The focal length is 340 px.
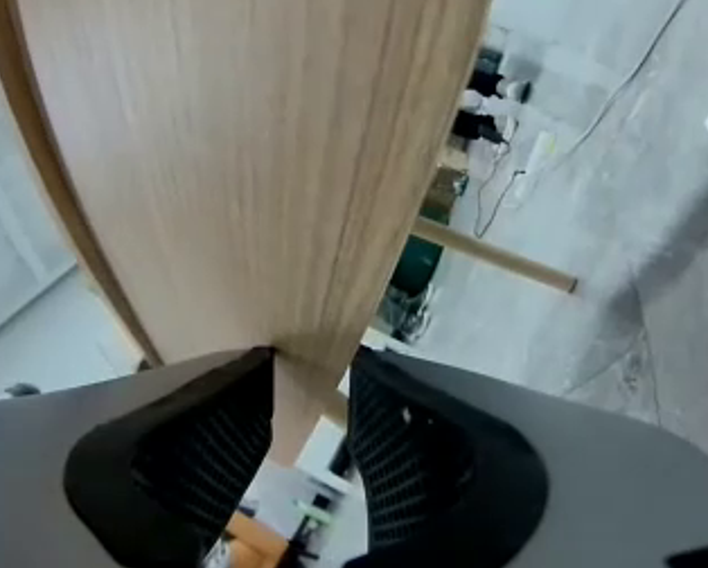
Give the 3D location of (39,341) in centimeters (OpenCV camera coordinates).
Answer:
(-238.8, 61.4, 208.5)

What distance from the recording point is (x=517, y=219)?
4.235 ft

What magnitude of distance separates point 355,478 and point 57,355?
2.26 meters

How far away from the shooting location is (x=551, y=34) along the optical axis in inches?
42.73

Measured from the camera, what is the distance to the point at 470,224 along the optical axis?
2376 millimetres

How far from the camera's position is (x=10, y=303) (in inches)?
78.71

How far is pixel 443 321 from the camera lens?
1.83m

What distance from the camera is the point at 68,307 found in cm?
231.1

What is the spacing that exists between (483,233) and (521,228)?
65.8 centimetres

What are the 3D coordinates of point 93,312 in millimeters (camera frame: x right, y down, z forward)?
(-2080, 345, 2369)

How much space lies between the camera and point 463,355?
1286mm

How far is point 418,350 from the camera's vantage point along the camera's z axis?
207.3 cm

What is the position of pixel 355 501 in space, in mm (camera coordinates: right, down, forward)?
(26, 1038, 1587)

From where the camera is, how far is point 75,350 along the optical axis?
2161 millimetres
